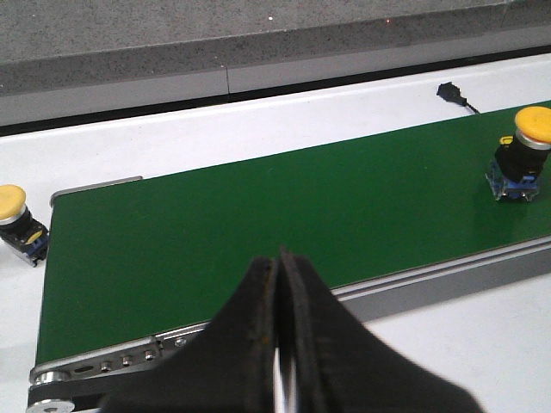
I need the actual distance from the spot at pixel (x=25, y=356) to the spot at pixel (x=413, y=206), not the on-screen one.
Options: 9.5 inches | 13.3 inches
13.3 inches
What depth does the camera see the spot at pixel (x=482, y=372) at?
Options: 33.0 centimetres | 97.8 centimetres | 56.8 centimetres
33.0 centimetres
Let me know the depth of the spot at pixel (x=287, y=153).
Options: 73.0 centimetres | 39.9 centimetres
39.9 centimetres
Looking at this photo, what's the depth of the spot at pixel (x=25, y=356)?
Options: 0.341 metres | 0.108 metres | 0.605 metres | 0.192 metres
0.341 metres
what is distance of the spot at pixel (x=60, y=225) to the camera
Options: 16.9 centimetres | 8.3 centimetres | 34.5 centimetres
34.5 centimetres
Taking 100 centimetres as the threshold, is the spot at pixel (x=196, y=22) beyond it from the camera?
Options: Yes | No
No
